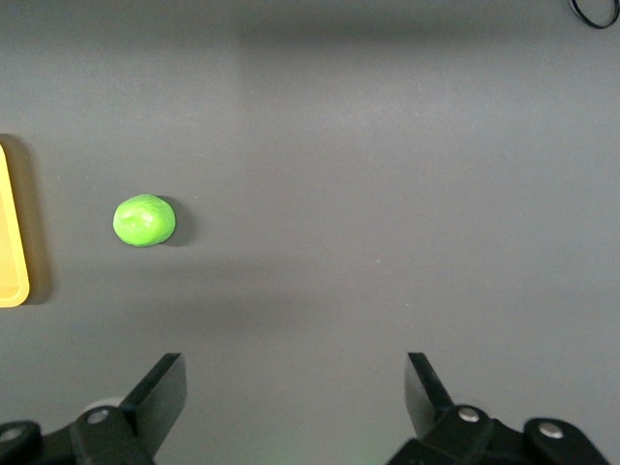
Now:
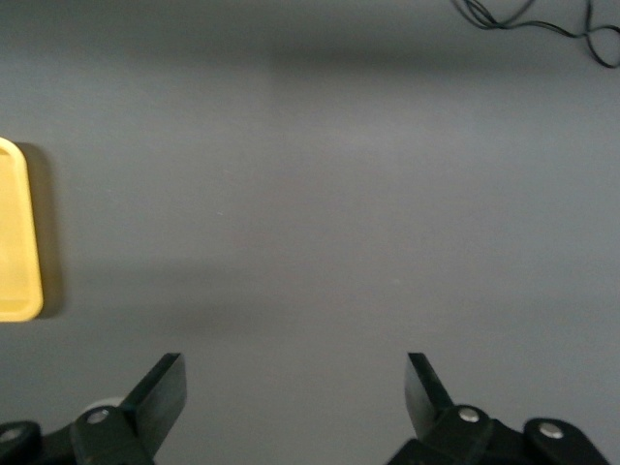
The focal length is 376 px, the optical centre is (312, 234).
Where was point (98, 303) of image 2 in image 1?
[83, 289]
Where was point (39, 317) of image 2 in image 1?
[27, 303]
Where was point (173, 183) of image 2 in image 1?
[149, 169]
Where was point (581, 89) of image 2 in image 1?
[568, 53]
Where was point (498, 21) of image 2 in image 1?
out of view
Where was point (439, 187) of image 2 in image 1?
[418, 163]
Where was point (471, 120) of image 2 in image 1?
[449, 92]
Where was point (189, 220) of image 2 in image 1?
[166, 205]
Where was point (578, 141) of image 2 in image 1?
[566, 110]
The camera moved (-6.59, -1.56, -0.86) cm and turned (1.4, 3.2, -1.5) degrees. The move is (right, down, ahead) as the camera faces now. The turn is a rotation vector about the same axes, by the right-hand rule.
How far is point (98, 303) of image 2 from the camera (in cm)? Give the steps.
Same point in image 1: (83, 289)
Lens distortion: small
With the camera's turn undone = (83, 289) rotated by (-1.4, -3.2, 1.5) degrees = (51, 294)
Disparity in x = 51 - 98 = -47 px
Pixels from centre = 51 - 312 = -261 px
Depth = (focal length * move right - pixels from centre * move ahead) / disparity = (376 * (-6.59) - (-261) * (-0.86)) / (-47) = (-2477.84 - 224.46) / (-47) = -2702.3 / (-47) = 57.5 cm
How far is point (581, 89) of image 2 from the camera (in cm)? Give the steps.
Same point in image 1: (568, 53)
Lens distortion: small
With the camera's turn undone = (568, 53) rotated by (-1.4, -3.2, 1.5) degrees = (540, 76)
Disparity in x = 540 - 581 = -41 px
Pixels from centre = 540 - 312 = 228 px
Depth = (focal length * move right - pixels from centre * move ahead) / disparity = (376 * (-6.59) - 228 * (-0.86)) / (-41) = (-2477.84 - (-196.08)) / (-41) = -2281.76 / (-41) = 55.7 cm
